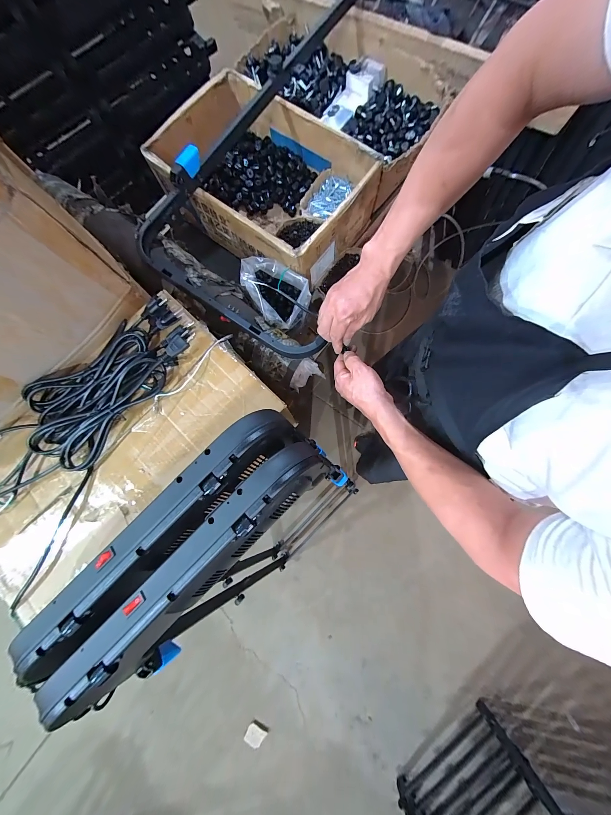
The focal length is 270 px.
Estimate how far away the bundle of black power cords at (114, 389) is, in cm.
47.2
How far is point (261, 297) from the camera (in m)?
0.615
